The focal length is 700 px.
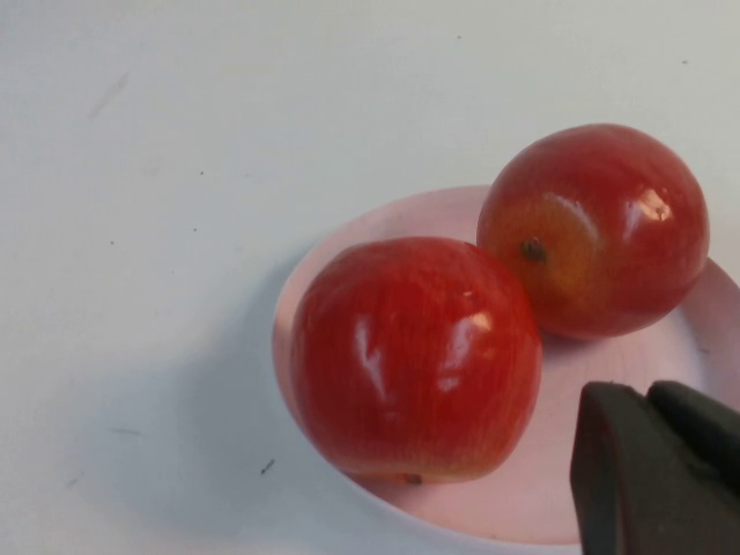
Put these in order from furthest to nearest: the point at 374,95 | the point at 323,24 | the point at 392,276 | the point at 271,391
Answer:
1. the point at 323,24
2. the point at 374,95
3. the point at 271,391
4. the point at 392,276

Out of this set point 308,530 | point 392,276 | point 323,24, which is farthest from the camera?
point 323,24

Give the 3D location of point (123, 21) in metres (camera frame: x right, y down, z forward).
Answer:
(-0.189, -0.212, 0.552)

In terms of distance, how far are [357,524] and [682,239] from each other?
14.3 centimetres

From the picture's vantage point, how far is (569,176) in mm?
236

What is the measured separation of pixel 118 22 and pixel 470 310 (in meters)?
0.470

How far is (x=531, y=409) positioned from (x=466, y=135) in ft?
0.769

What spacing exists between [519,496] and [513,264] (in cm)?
8.0

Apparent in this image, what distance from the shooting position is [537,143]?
0.262 meters

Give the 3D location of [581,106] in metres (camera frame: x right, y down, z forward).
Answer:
(0.131, -0.114, 0.431)

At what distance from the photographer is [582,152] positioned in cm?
24.1

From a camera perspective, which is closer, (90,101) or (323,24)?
(90,101)

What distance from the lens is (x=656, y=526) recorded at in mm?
70

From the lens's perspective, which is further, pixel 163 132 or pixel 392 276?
pixel 163 132

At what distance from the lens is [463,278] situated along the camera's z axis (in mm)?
202

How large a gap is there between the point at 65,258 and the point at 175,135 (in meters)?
0.116

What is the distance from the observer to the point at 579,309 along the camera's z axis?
245 millimetres

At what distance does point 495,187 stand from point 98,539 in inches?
7.33

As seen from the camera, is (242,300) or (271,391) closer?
(271,391)

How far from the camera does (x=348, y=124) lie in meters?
0.425

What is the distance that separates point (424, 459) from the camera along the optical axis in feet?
0.653

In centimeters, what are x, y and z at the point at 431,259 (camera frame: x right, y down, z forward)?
(1.9, -1.0, 20.5)

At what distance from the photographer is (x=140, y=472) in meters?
0.252
